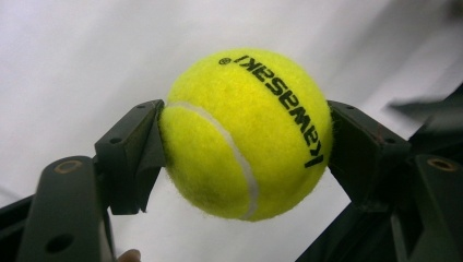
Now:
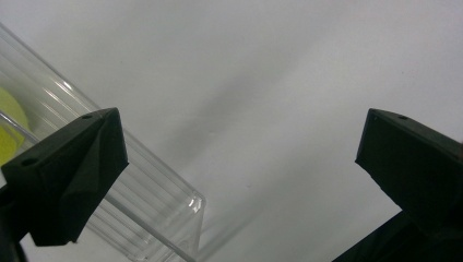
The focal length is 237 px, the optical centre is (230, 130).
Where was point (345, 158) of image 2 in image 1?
hidden
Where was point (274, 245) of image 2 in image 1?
out of view
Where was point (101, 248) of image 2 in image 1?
out of view
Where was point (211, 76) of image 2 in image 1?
hidden
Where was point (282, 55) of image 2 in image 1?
hidden
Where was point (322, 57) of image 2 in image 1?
hidden
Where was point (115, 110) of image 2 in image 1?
on the gripper
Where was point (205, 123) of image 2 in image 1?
hidden
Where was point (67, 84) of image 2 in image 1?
out of view
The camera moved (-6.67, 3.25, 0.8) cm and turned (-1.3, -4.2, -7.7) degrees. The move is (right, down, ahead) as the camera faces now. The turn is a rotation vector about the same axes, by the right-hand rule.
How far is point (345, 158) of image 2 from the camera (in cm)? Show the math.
In image 1: hidden, so can't triangulate
Estimated depth: about 19.7 cm
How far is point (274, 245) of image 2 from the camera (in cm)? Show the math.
In image 1: out of view, so can't triangulate
Estimated depth: about 21.6 cm
